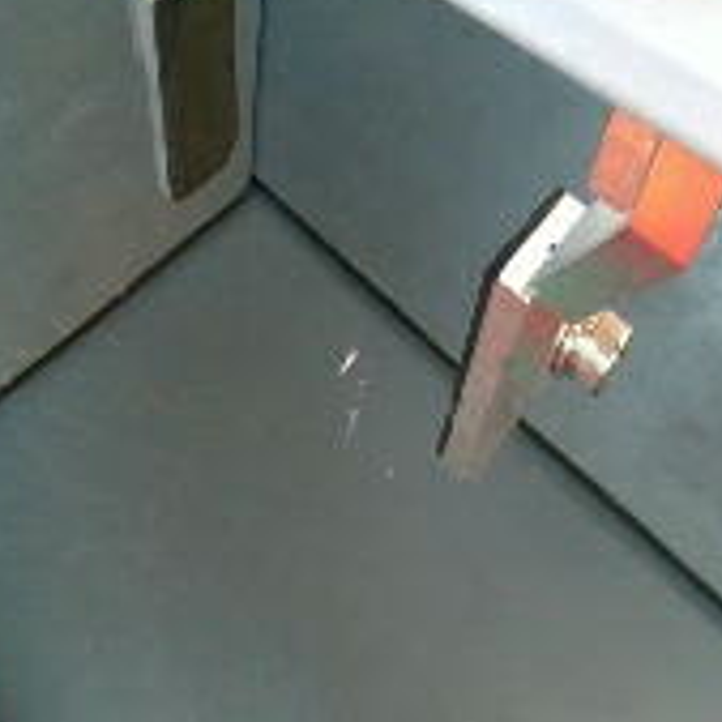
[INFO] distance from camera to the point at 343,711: 28.1 centimeters
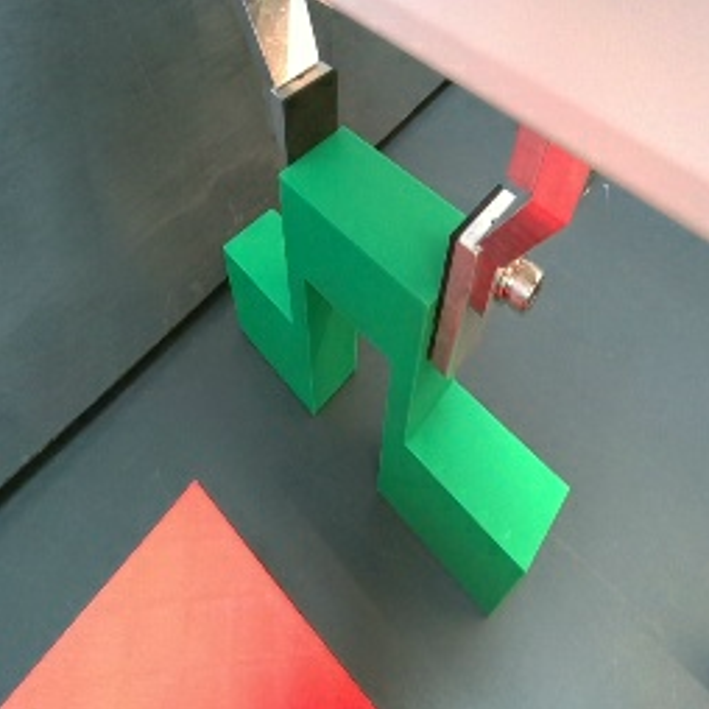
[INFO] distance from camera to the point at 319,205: 13.4 centimeters
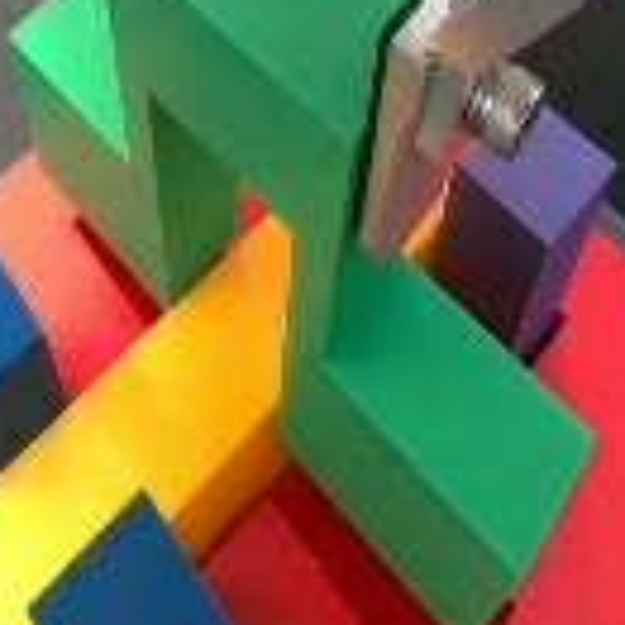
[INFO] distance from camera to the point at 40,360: 17.7 centimeters
